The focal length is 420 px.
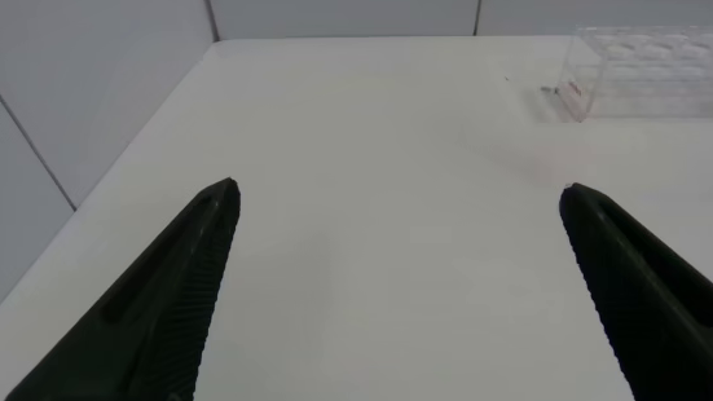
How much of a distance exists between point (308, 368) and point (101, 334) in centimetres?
19.1

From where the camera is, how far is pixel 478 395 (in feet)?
0.747

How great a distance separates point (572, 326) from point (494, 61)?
0.398 metres

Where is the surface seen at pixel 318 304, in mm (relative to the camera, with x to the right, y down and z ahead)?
(-25, 69, 275)

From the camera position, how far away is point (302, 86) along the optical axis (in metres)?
0.513

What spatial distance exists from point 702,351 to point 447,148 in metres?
0.349

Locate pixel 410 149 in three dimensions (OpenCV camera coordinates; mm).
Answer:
(53, -49, 406)

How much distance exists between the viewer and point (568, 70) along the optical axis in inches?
18.98

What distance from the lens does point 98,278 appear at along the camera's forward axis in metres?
0.296

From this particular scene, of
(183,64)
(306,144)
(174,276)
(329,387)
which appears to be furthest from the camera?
(183,64)

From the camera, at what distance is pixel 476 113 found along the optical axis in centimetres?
45.5

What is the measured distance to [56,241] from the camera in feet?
1.063

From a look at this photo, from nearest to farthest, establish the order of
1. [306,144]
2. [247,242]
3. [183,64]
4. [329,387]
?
[329,387] < [247,242] < [306,144] < [183,64]

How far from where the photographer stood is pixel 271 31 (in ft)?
2.052

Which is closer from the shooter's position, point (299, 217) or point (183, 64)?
point (299, 217)

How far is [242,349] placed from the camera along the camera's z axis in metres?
0.253

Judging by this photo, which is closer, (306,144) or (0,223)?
(0,223)

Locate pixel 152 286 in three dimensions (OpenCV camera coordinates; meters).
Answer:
(-0.038, 0.016, 0.078)

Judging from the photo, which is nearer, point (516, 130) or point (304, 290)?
point (304, 290)

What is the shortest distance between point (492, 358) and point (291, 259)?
15.1 centimetres

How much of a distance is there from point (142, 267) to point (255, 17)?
0.607 m

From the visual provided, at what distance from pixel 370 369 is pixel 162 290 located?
0.617 feet

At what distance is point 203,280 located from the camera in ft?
0.301
